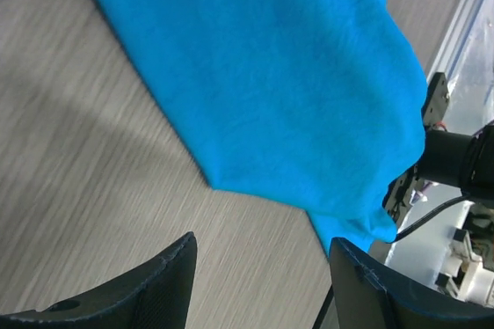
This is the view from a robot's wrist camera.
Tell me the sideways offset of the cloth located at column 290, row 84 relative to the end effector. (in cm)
right 1.4 cm
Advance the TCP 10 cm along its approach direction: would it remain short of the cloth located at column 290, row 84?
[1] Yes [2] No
[2]
